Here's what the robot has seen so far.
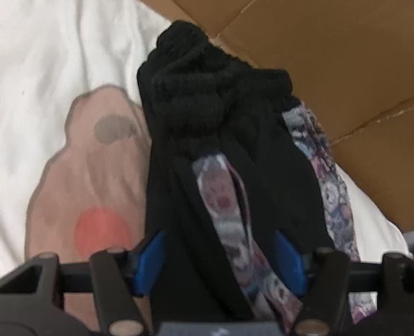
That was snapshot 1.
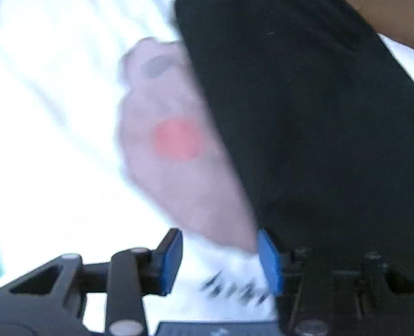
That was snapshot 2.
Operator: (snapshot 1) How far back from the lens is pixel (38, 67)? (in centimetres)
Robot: 19.4 centimetres
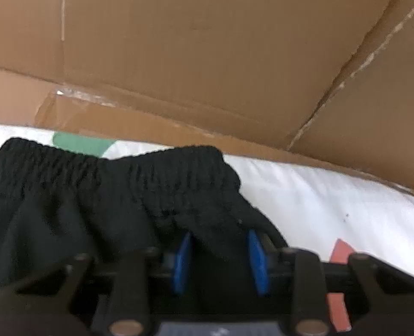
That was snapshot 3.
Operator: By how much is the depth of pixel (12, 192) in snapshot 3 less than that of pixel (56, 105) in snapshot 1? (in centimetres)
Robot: 5.7 centimetres
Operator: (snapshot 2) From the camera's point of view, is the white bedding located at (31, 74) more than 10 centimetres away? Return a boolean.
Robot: true
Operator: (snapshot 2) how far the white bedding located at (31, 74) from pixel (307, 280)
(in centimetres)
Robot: 26.5 centimetres
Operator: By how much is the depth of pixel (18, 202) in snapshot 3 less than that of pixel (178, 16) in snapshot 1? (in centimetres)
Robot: 18.9 centimetres
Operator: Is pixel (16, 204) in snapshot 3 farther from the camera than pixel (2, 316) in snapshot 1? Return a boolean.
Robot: true
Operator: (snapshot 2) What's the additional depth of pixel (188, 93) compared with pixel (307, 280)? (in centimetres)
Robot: 17.9 centimetres
